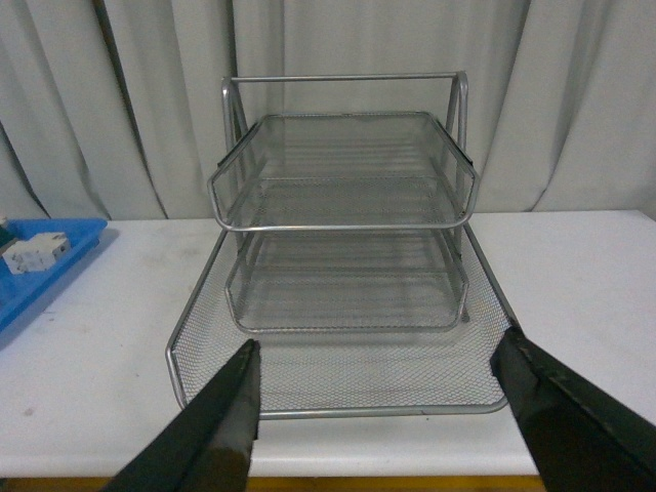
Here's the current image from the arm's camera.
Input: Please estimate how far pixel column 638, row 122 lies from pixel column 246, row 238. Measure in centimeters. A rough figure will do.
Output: ~58 cm
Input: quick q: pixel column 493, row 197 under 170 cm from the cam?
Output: Yes
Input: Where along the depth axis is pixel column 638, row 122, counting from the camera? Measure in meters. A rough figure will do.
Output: ~0.59 m
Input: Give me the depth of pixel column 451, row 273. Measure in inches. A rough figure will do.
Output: ~18 in
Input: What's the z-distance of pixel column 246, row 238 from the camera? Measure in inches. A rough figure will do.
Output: ~18 in
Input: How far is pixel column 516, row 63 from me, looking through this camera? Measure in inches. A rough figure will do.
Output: ~22 in
